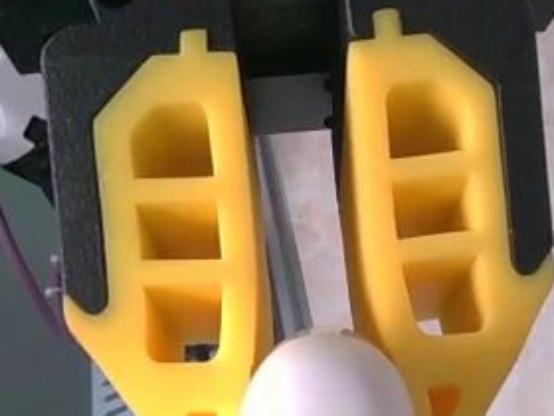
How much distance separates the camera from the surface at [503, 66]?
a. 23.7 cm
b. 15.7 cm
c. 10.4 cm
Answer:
c
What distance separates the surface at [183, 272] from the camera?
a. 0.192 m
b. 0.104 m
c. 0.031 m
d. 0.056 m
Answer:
b
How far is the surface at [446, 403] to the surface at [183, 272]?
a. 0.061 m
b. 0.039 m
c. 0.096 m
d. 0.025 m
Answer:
b
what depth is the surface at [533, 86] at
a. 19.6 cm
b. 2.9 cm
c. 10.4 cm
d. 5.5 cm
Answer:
c
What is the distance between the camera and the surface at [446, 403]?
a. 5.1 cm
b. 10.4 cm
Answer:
b
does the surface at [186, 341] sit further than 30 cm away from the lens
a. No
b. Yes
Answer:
a
